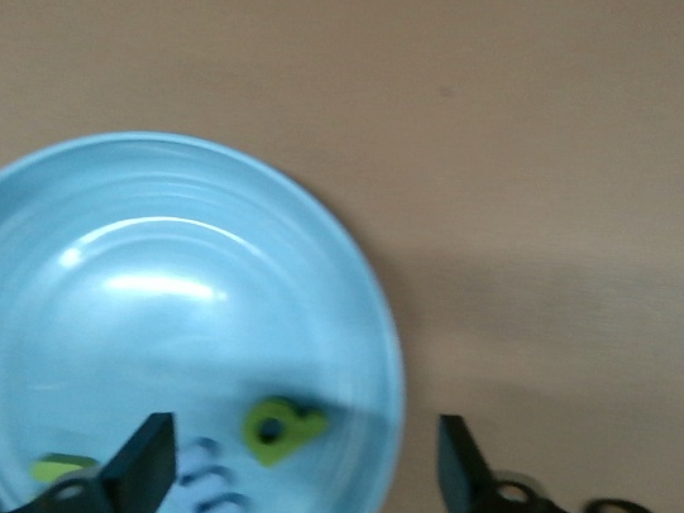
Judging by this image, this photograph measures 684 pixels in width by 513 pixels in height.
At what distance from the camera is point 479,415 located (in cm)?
21.2

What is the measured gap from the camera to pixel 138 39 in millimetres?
213

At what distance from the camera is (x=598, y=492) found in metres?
0.212

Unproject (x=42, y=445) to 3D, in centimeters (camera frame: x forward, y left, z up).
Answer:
(20.3, 12.7, -8.0)

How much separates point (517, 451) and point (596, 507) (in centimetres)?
11.8

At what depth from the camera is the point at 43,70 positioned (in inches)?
8.36

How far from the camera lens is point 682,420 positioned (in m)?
0.213

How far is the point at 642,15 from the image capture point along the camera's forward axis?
21.6 centimetres

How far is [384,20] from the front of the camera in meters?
0.215

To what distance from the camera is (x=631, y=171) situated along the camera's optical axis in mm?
215

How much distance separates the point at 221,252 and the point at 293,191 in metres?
0.046

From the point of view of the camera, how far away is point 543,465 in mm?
212

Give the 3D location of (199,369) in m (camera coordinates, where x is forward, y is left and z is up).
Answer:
(0.206, 0.061, -0.048)

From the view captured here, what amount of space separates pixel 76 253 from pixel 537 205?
19.8cm

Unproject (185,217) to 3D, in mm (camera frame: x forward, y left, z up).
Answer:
(204, 66, 16)

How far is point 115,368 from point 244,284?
0.215ft

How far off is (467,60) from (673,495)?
0.691 feet

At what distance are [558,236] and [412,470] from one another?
0.393ft
